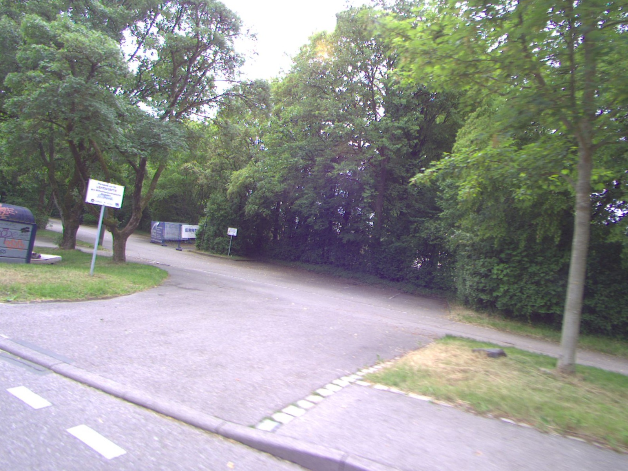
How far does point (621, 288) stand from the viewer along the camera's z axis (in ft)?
35.3

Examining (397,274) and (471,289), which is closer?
(471,289)

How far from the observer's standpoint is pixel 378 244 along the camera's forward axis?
2335 centimetres

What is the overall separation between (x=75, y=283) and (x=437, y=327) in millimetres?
8217

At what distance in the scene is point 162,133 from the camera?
11.5 m

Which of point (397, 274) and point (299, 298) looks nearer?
point (299, 298)

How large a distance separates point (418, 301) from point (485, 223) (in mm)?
5692

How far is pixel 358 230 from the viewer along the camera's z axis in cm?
2429

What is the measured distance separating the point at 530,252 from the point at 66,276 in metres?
12.5

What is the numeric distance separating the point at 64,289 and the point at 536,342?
10567 mm

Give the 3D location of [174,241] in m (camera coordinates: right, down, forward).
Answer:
(-13.32, 0.55, 37.99)

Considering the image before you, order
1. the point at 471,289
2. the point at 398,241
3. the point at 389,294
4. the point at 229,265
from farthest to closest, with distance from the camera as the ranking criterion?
1. the point at 229,265
2. the point at 398,241
3. the point at 389,294
4. the point at 471,289

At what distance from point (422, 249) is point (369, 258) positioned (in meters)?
3.71

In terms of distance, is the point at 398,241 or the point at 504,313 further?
the point at 398,241

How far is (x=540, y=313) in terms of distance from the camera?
1155cm

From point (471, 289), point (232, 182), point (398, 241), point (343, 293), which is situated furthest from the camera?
point (232, 182)

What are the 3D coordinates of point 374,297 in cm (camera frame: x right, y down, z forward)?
(253, 249, 1600)

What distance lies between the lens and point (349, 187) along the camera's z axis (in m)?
24.2

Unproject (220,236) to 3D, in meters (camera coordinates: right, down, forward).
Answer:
(-7.00, 0.10, 29.78)

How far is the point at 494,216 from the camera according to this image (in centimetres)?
1220

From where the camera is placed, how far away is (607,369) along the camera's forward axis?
7.24m

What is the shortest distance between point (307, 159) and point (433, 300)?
1082 centimetres

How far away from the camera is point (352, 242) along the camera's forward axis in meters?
24.6
